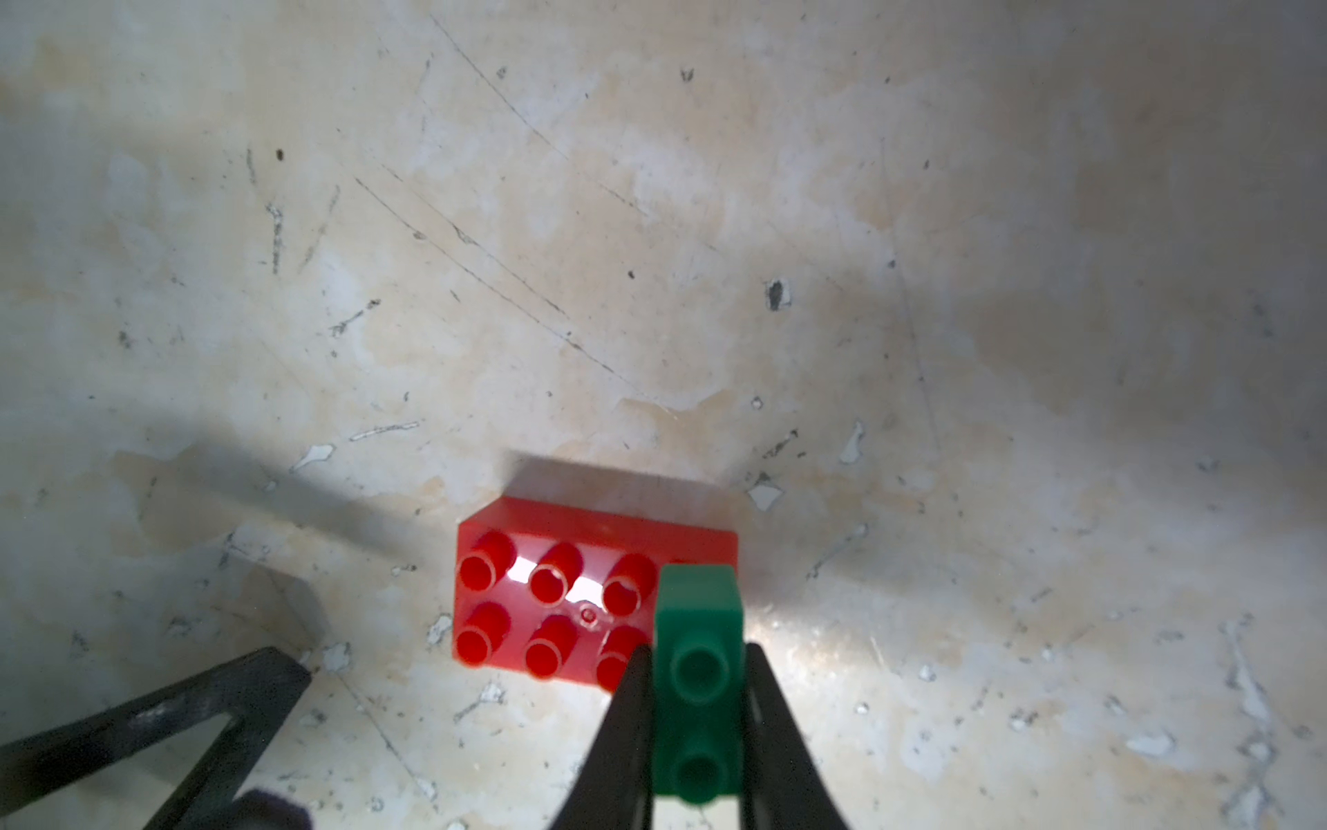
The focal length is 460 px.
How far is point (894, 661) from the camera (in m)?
0.114
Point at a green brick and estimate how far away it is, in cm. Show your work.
Pixel: (697, 612)
Opposite edges: (654, 684), (743, 684)
Span in pixels = 743 - 654 = 89 px
True span ≈ 1.5 cm
Distance from the camera = focal length * true span / span in pixels = 460 * 1.5 / 89 = 7.8 cm
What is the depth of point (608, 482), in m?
0.114
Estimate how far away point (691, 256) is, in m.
0.106
